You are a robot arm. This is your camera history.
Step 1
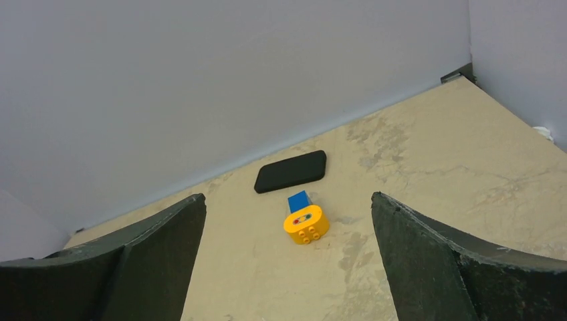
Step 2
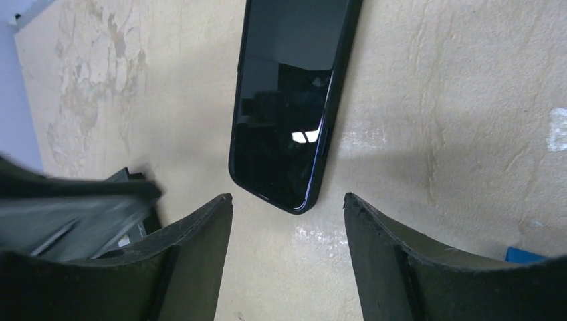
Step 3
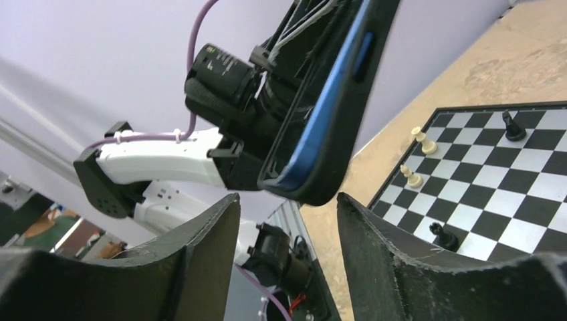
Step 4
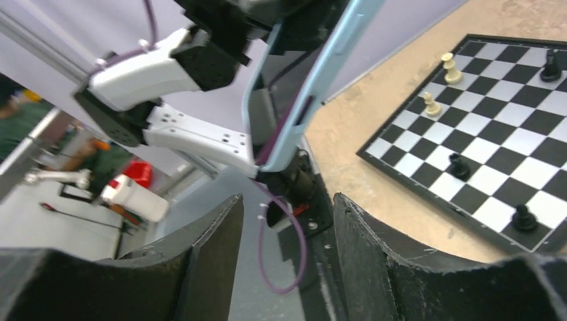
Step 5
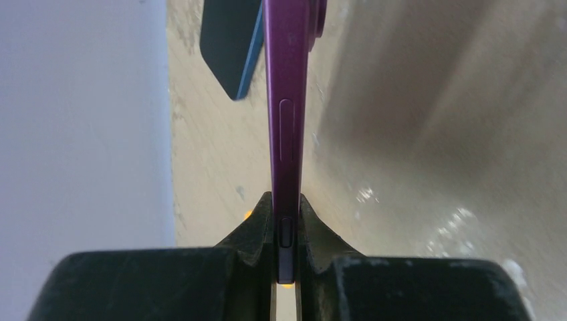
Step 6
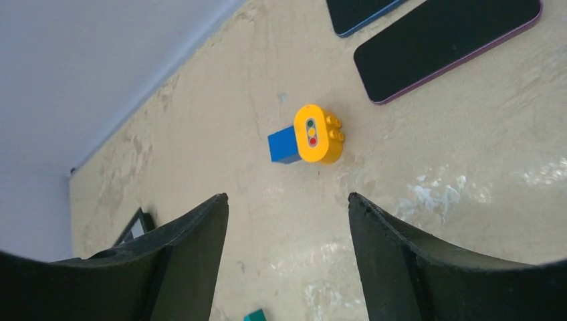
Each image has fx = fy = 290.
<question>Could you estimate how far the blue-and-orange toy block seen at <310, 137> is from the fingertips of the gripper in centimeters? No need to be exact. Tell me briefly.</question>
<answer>Estimated at 17 cm.</answer>
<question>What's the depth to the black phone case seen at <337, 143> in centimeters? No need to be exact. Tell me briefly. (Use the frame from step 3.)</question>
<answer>Approximately 10 cm.</answer>
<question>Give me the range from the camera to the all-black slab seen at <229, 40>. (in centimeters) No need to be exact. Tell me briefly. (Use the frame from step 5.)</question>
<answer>About 22 cm.</answer>
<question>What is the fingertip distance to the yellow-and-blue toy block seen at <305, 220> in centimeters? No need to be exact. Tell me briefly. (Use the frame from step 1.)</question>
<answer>29 cm, roughly.</answer>
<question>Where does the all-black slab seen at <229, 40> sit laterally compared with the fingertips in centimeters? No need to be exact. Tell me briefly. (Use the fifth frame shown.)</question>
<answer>Roughly 4 cm left for the all-black slab seen at <229, 40>.</answer>
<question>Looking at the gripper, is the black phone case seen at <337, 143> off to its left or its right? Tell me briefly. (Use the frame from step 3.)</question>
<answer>Right, I think.</answer>
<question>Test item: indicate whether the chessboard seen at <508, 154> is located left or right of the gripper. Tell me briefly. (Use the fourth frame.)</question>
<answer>Going by the photo, right.</answer>
